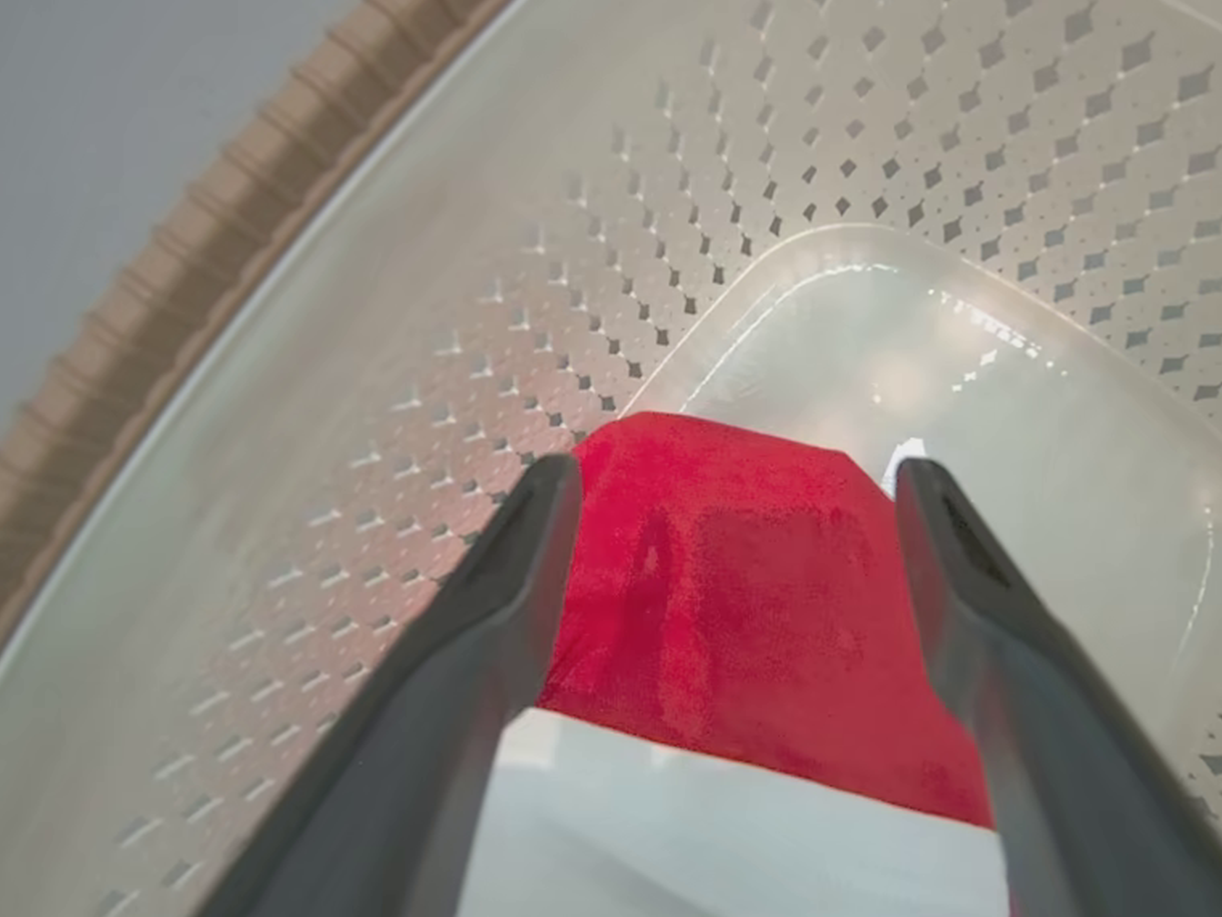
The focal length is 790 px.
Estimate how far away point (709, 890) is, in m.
0.163
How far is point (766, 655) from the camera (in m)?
0.181
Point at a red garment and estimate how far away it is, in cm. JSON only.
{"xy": [738, 645], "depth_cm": 18.1}
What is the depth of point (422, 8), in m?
0.094
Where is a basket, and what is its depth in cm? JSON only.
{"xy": [1010, 179], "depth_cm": 20.2}
